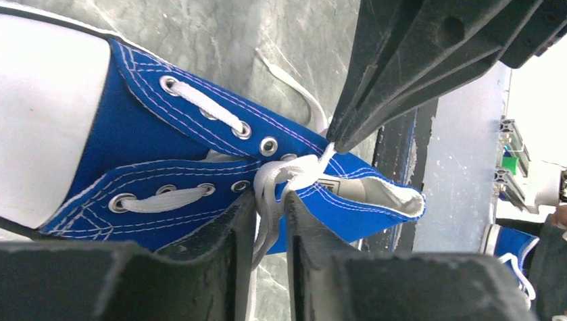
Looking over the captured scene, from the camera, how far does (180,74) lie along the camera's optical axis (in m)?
0.120

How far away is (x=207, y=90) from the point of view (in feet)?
0.410

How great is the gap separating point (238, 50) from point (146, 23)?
5.6 centimetres

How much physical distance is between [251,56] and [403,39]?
0.114 m

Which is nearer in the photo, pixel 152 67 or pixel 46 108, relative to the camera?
pixel 46 108

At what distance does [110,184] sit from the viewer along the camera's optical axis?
0.103m

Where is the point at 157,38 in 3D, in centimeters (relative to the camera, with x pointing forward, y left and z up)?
(15.1, 6.6, 6.4)

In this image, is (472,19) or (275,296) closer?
(472,19)

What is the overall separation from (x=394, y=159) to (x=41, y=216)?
31.0 cm

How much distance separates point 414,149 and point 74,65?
34.2 cm

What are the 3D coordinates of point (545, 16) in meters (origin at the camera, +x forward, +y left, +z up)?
(0.098, -0.088, 0.048)

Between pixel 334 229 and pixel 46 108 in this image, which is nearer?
pixel 46 108

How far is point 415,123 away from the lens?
35.1cm

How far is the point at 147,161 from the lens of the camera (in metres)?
0.112

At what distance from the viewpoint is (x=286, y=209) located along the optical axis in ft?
0.403

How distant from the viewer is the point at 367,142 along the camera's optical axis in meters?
0.287

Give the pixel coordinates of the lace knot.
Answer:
(297, 170)

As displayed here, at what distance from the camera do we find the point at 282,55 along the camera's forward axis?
8.26 inches
